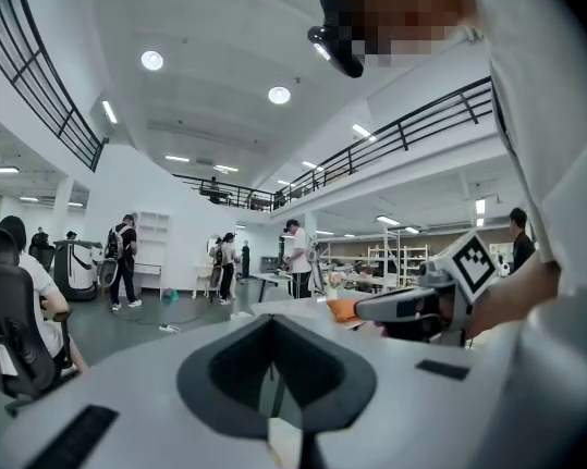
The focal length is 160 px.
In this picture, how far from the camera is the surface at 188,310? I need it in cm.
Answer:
about 245.2 cm
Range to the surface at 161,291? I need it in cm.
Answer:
about 279.2 cm
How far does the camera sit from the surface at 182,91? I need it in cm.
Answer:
about 354.4 cm
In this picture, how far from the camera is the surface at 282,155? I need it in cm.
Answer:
about 670.7 cm
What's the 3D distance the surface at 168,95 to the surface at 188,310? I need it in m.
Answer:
about 6.547 m
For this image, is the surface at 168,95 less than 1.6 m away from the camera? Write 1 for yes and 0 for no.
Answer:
0
